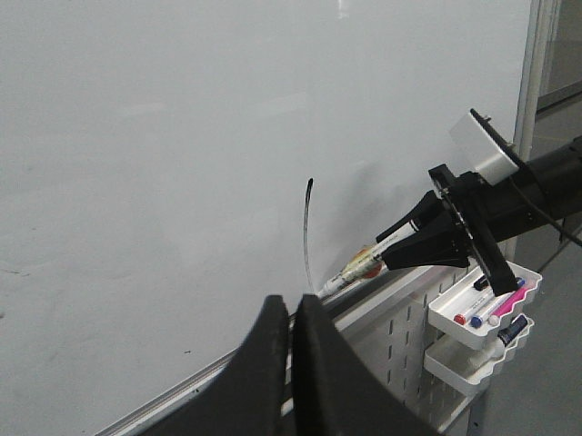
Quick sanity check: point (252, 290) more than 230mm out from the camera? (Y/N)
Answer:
Y
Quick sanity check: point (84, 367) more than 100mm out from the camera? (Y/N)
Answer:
Y
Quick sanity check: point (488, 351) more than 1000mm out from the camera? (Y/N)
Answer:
N
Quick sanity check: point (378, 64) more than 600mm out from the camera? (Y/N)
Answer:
N
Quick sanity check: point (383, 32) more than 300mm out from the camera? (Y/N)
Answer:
Y
